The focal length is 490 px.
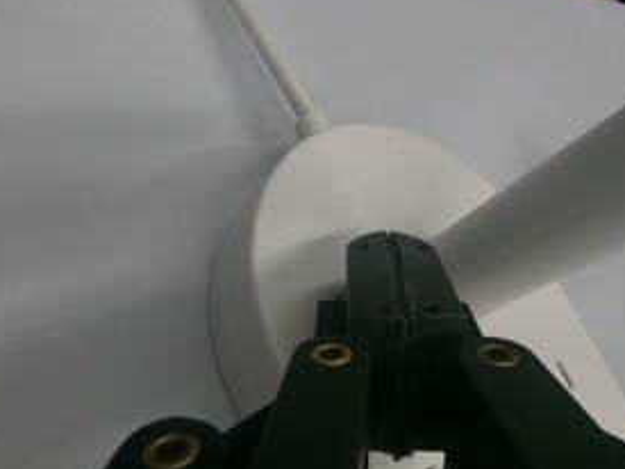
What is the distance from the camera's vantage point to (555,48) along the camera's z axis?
1.038 ft

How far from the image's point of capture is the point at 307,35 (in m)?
0.19

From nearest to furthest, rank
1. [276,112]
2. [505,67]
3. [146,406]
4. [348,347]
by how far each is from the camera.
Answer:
1. [348,347]
2. [146,406]
3. [276,112]
4. [505,67]

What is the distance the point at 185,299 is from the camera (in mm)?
122

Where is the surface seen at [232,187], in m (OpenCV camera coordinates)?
(-0.023, -0.013, 0.144)

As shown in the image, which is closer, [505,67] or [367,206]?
[367,206]

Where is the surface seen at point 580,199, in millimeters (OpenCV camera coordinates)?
(46, -6, 81)

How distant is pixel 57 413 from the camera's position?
0.326 ft

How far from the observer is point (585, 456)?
0.164 feet

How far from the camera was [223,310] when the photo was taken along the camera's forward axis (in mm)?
112

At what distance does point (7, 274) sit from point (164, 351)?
0.119 ft

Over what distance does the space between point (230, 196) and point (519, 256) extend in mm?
81

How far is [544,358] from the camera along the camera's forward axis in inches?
5.10

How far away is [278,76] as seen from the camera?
15.5 cm

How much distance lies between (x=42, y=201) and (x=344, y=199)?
71mm

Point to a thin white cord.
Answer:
(262, 46)

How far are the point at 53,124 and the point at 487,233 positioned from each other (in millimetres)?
108

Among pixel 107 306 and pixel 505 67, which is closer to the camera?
pixel 107 306
